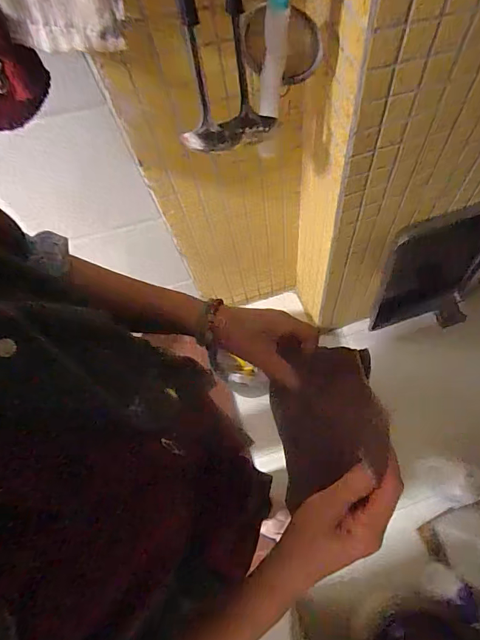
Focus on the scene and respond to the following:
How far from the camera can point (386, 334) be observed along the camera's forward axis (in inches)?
57.02

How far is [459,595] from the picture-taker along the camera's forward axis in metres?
0.893

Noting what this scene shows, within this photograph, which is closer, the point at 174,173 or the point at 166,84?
the point at 166,84

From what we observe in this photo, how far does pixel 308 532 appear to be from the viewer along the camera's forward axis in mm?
292

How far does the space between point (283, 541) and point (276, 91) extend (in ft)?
2.081

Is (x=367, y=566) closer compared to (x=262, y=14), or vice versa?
(x=262, y=14)

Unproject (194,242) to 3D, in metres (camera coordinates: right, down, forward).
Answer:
(-0.097, -0.194, 1.067)

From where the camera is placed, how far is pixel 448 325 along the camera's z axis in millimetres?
1382

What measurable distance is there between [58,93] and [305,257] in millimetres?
568

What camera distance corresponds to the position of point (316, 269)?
991mm

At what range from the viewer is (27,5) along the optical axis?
44.0cm

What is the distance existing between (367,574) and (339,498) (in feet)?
3.486

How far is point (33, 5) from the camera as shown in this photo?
1.442 ft

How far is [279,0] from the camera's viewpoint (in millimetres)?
498

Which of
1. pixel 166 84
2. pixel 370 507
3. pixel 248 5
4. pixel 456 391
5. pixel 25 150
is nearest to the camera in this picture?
pixel 370 507

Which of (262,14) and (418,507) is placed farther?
(418,507)

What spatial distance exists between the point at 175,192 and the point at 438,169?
56.2 centimetres

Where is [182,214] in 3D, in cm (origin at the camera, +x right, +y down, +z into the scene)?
(-11.8, -24.5, 98.9)

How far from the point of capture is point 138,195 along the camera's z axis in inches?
36.61

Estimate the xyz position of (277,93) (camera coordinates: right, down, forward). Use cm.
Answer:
(7.1, -35.8, 64.7)

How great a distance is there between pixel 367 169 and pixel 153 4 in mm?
410

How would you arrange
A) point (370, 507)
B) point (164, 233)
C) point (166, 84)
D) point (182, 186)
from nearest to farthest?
point (370, 507) < point (166, 84) < point (182, 186) < point (164, 233)

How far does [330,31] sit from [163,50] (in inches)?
10.44
